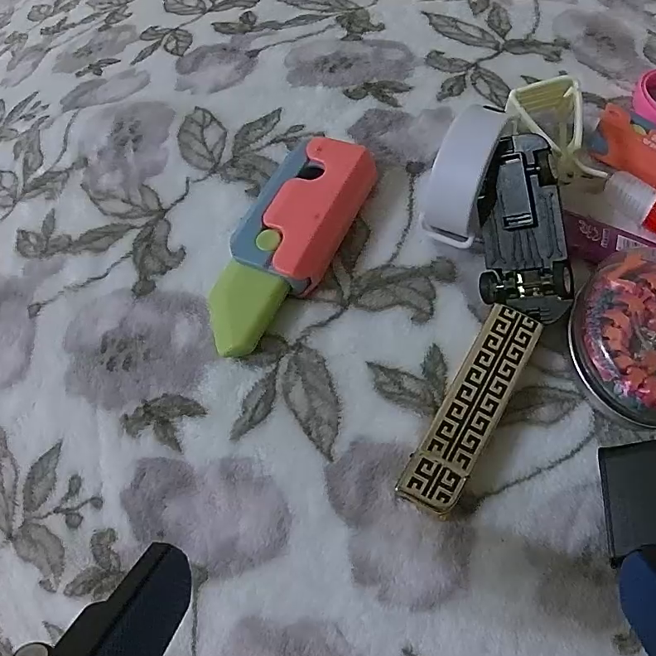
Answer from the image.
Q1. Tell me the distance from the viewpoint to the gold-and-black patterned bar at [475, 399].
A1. 17.7 cm

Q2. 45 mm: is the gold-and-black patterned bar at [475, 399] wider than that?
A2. no

